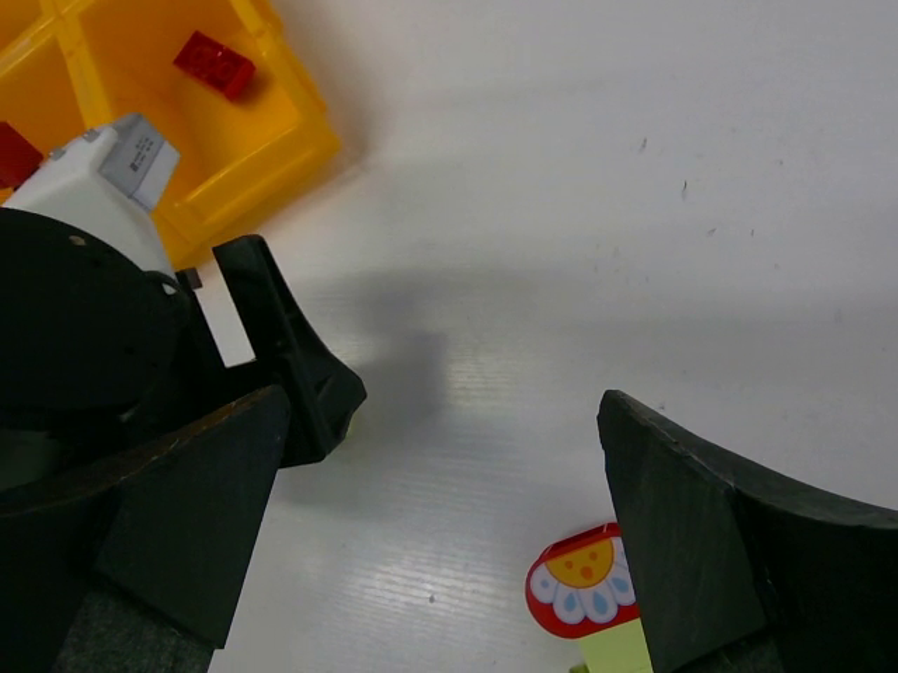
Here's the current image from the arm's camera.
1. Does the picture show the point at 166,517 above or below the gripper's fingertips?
Below
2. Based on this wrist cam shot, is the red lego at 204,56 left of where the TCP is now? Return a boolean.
True
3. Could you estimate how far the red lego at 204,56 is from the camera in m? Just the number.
0.397
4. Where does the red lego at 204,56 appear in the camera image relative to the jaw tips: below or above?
Above
